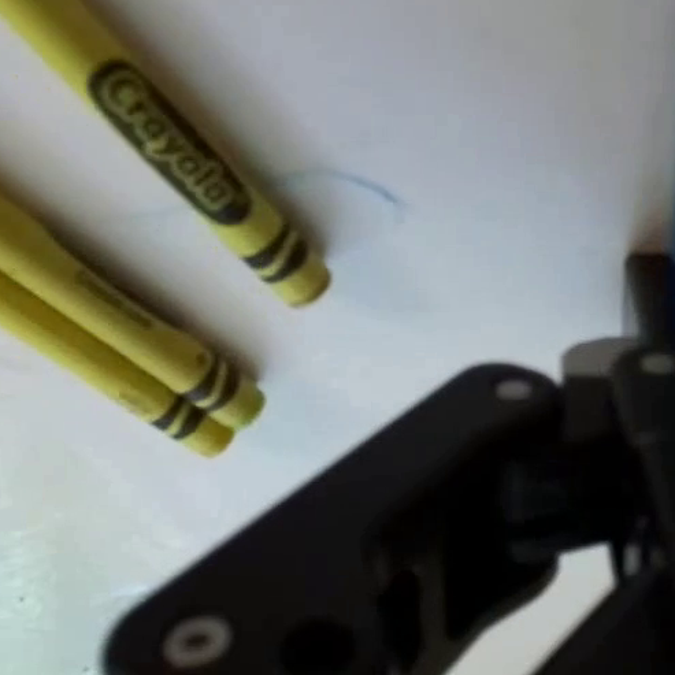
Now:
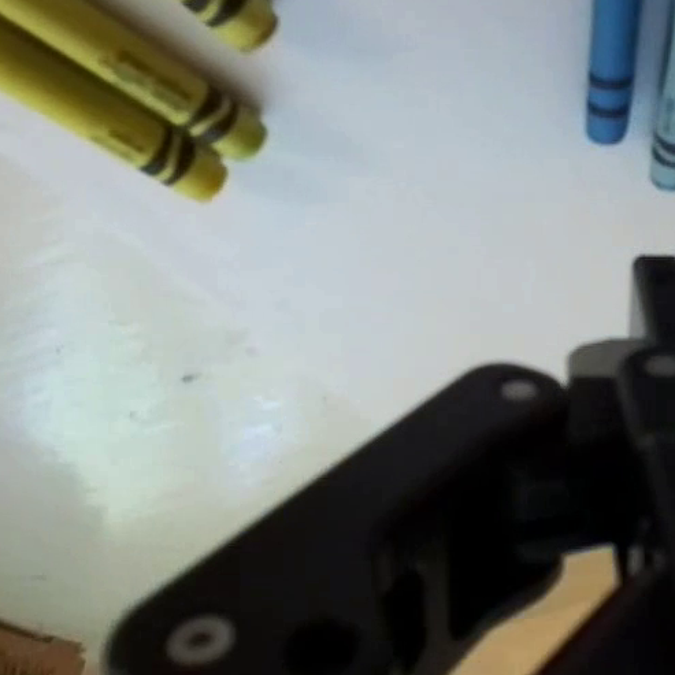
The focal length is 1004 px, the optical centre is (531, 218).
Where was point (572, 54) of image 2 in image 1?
[606, 322]
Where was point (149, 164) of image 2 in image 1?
[160, 420]
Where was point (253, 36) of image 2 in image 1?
[308, 291]
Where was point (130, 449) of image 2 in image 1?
out of view
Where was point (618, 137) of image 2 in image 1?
hidden
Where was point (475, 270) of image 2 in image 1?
hidden
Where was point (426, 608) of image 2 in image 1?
on the gripper
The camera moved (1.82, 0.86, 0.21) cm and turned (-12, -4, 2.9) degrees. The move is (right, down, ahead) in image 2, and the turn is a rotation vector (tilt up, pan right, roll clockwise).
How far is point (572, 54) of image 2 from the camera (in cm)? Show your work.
Match in image 1: (606, 322)
Lens distortion: small
With the camera's turn undone = (606, 322) rotated by (12, 4, -2.9) degrees = (677, 105)
Parallax in x = 677 - 572 = 105 px
Pixels from centre = 677 - 531 = 146 px
Depth = (focal length × move right - pixels from centre × move ahead) / parallax = (1004 × 1.82 - 146 × 0.21) / 105 = (1827.28 - 30.66) / 105 = 1796.62 / 105 = 17.1 cm
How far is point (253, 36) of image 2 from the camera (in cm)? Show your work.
Match in image 1: (308, 291)
Lens distortion: small
With the camera's turn undone = (308, 291) rotated by (12, 4, -2.9) degrees = (378, 90)
Parallax in x = 378 - 253 = 125 px
Pixels from centre = 378 - 531 = -153 px
Depth = (focal length × move right - pixels from centre × move ahead) / parallax = (1004 × 1.82 - (-153) × 0.21) / 125 = (1827.28 - (-32.13)) / 125 = 1859.41 / 125 = 14.9 cm
